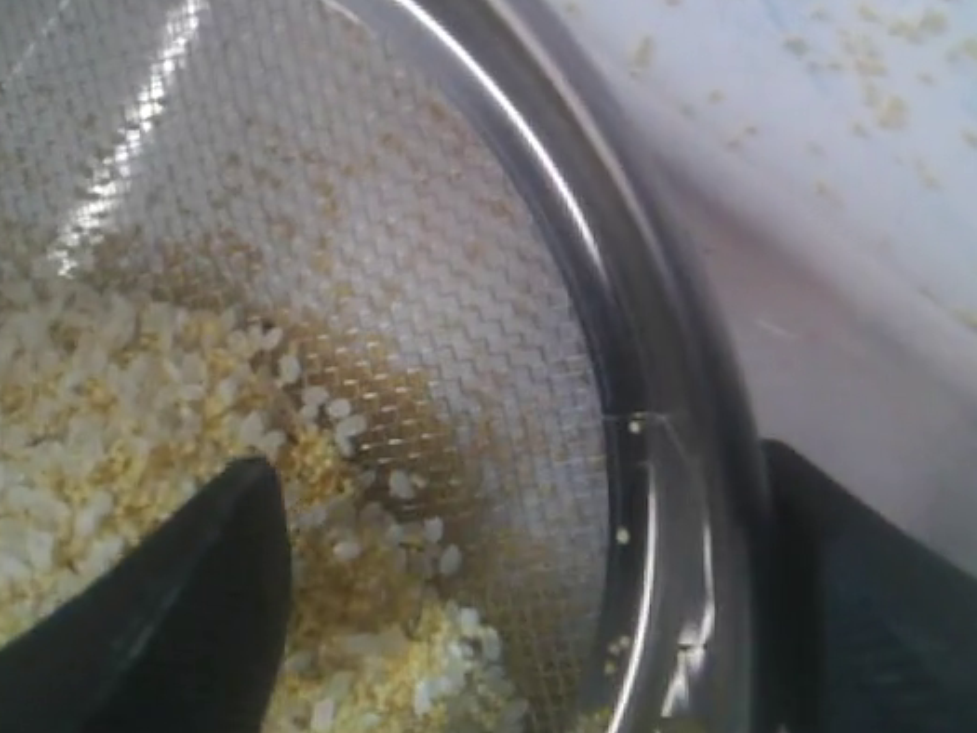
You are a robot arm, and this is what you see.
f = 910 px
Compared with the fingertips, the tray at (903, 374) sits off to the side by 5 cm to the right.
